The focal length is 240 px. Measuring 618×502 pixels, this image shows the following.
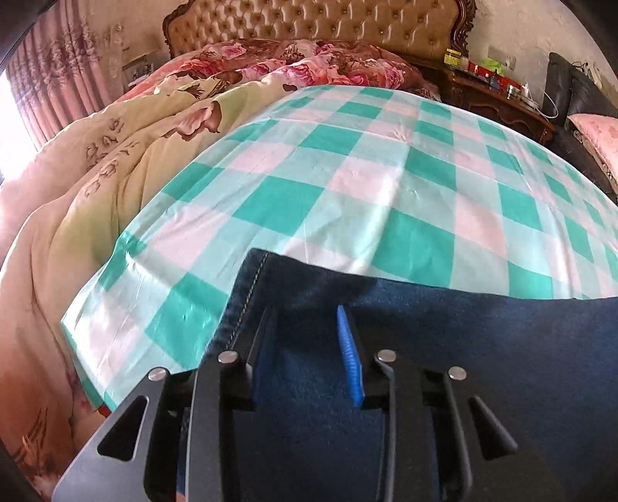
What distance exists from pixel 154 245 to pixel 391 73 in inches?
33.90

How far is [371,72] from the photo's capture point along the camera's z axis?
1.741 feet

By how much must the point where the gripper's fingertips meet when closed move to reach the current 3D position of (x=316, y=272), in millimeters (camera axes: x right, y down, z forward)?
(5, -24, 6)

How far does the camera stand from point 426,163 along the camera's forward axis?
0.712ft

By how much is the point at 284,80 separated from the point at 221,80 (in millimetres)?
220

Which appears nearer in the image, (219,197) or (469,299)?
(469,299)

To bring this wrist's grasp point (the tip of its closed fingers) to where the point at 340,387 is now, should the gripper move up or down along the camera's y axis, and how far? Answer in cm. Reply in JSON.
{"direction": "down", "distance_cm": 3.1}

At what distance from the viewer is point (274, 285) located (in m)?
0.128

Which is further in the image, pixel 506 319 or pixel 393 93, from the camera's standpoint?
pixel 393 93

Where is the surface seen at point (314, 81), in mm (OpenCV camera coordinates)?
(15, -415, 461)

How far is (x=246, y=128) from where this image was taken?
28.4cm

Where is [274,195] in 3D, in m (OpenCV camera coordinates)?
(-0.028, -0.049, 0.192)

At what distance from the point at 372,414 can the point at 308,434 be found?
0.110 ft

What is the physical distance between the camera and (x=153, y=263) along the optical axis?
15.7cm

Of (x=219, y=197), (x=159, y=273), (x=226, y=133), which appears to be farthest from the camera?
(x=226, y=133)

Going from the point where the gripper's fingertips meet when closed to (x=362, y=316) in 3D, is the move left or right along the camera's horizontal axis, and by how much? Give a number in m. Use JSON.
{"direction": "right", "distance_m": 0.030}

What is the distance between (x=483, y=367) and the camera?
0.321ft

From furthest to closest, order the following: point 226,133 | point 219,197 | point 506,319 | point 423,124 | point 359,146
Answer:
point 226,133
point 423,124
point 359,146
point 219,197
point 506,319

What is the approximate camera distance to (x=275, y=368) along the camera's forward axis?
0.354 ft

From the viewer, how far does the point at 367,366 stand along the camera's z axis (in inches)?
2.86

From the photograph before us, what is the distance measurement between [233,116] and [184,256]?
31.3 cm

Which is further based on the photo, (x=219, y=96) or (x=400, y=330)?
(x=219, y=96)

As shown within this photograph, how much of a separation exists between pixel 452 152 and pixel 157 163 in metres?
0.413

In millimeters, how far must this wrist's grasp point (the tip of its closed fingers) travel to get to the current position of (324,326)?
13

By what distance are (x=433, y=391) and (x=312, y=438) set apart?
2.49 inches

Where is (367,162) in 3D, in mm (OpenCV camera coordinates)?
(57, -89, 214)

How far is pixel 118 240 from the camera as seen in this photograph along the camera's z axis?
0.176 m
